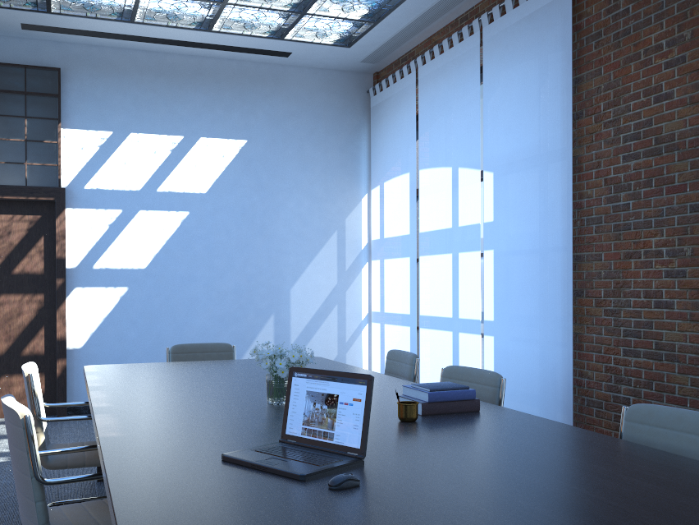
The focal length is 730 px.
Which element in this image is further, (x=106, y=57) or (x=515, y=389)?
(x=106, y=57)

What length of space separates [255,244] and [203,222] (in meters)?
0.66

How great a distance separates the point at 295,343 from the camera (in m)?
8.63

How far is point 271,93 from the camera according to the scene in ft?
28.3

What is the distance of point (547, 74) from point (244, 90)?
3.94 meters

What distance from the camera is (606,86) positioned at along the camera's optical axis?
523 centimetres

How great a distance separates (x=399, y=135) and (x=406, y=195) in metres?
0.71

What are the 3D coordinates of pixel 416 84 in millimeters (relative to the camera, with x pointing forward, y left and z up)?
(8073, -729, 1946)

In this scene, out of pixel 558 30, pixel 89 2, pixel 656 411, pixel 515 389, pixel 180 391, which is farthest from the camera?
pixel 89 2

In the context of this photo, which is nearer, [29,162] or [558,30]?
[558,30]

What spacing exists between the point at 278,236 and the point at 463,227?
2563 millimetres

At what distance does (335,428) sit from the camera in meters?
2.38

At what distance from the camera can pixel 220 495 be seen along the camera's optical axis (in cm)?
194

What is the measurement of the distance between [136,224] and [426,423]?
228 inches

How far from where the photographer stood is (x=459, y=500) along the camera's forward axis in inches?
74.9

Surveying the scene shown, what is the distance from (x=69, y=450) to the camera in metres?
3.24

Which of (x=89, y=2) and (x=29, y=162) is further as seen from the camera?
(x=29, y=162)

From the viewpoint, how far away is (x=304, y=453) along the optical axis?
234 cm

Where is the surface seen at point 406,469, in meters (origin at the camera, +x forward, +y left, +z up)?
(2.23, -0.18, -0.64)

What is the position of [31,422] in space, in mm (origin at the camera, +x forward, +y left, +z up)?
(2694, 1204, -605)

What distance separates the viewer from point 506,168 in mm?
6237

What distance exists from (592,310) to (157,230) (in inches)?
191

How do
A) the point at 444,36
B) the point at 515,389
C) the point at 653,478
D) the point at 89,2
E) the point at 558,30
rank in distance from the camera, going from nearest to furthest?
the point at 653,478
the point at 558,30
the point at 515,389
the point at 89,2
the point at 444,36
